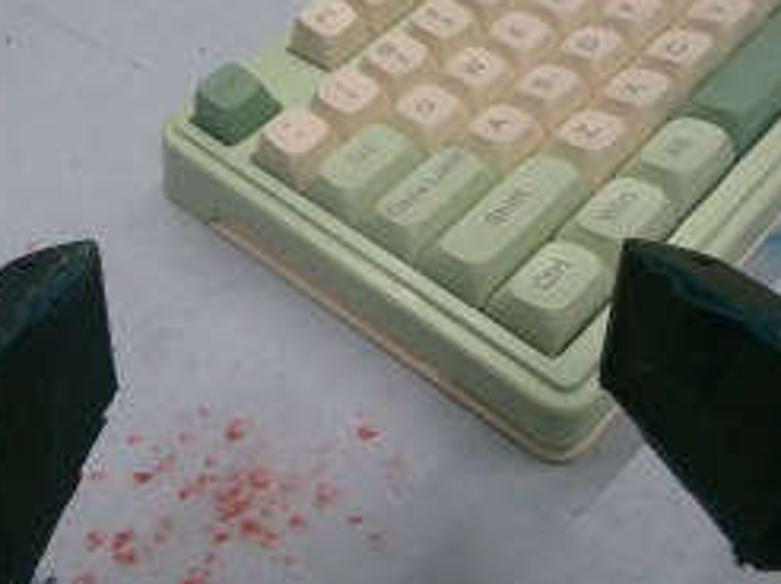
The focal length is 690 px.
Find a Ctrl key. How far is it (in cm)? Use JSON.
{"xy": [550, 299], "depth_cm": 13.7}
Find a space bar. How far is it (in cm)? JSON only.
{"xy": [760, 80], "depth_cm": 16.2}
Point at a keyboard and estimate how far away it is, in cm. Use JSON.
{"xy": [531, 103], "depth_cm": 17.1}
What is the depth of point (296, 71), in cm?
20.1
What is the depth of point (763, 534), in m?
0.08
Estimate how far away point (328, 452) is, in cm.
15.9
